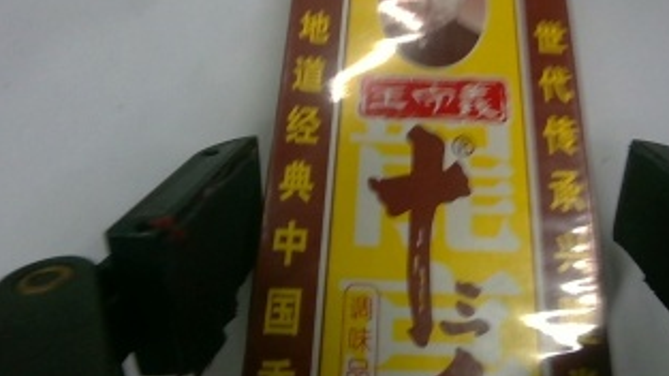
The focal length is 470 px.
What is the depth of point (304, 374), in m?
0.071
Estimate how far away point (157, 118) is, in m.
0.111
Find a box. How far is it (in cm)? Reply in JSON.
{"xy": [426, 304], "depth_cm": 7.5}
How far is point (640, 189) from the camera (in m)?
0.082
